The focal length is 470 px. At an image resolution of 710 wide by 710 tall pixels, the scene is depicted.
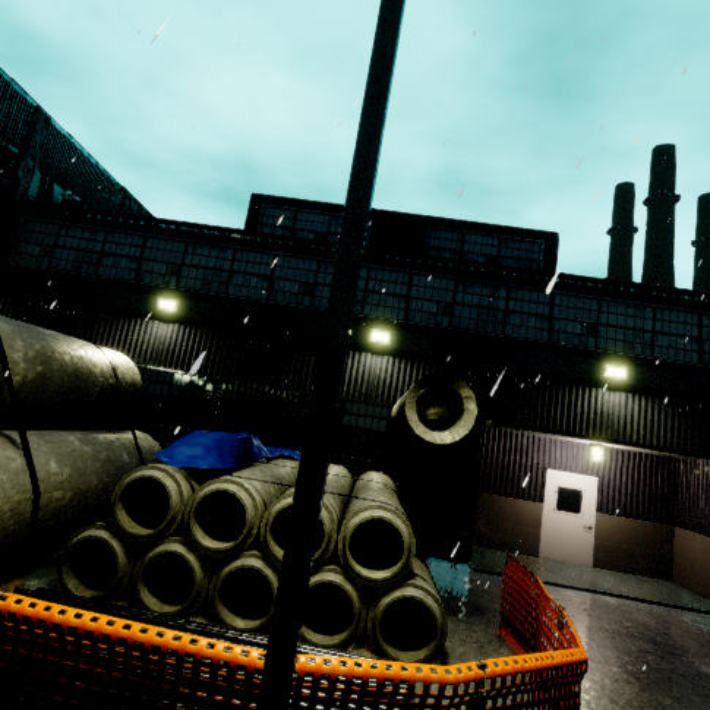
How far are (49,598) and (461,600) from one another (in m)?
6.80

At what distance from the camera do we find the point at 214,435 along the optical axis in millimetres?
7915

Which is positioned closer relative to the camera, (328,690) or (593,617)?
(328,690)

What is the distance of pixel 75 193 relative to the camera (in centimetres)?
2516

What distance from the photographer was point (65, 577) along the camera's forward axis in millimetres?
6488

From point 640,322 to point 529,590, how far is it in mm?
8842

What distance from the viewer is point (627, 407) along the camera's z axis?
1217 centimetres

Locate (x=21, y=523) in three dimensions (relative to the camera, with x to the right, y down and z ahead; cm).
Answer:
(-440, 220, 621)

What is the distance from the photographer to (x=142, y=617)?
228 inches

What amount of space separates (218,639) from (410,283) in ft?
31.8

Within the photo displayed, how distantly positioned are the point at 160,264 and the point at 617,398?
12997 millimetres

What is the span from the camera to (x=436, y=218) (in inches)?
642

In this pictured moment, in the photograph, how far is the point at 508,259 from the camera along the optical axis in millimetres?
16131

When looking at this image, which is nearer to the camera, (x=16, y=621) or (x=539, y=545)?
(x=16, y=621)

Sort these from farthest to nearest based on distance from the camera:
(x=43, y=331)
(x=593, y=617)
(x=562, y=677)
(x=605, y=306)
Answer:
1. (x=605, y=306)
2. (x=593, y=617)
3. (x=43, y=331)
4. (x=562, y=677)

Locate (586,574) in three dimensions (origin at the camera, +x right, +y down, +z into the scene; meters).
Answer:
(6.05, 5.71, 12.49)

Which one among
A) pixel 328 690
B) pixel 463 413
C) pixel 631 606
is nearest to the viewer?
pixel 328 690

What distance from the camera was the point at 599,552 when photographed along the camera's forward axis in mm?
13537

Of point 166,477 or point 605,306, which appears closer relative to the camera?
point 166,477

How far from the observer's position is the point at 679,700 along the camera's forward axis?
6487 millimetres

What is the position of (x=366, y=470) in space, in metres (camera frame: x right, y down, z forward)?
(0.30, 2.95, 12.17)

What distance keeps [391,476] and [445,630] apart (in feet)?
19.2

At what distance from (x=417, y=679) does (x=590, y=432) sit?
33.9 ft
